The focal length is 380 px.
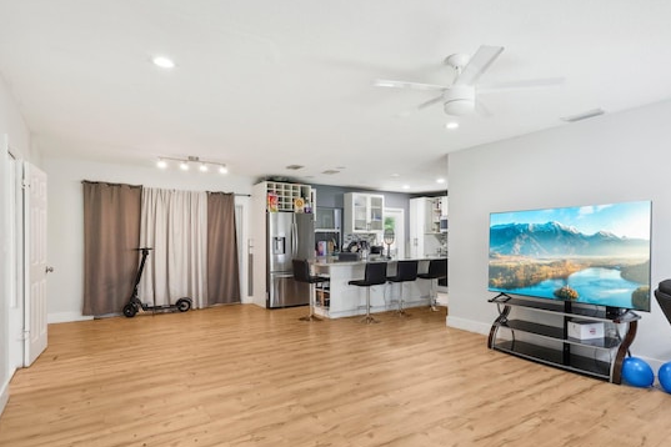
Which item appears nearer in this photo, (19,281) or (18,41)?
(18,41)

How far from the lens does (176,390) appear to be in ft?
11.0

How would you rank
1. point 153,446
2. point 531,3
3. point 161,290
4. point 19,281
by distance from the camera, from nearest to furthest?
point 531,3, point 153,446, point 19,281, point 161,290

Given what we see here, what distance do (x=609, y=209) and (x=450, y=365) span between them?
7.03 feet

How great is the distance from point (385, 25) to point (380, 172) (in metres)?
4.95

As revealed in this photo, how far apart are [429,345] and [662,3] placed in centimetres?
375

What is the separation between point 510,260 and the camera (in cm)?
421

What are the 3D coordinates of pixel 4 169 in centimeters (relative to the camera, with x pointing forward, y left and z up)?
(316, 258, 42)

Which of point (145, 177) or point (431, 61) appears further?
point (145, 177)

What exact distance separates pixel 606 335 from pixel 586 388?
85 centimetres

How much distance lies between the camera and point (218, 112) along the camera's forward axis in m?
3.92

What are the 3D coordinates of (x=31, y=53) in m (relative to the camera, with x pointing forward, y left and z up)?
(2.78, 2.06, 1.16)

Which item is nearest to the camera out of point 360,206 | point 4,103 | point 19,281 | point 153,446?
point 153,446

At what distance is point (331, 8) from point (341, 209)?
6.89 meters

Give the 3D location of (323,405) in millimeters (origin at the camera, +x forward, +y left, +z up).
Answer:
(2959, 94, -1452)

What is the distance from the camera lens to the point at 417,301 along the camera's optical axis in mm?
7048

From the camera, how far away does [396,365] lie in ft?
12.6

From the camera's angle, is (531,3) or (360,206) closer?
(531,3)

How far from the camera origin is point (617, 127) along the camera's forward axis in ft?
12.0

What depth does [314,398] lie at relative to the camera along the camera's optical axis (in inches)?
121

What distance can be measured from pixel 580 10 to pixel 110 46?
114 inches

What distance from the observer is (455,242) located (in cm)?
531

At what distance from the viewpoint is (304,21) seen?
2.27m
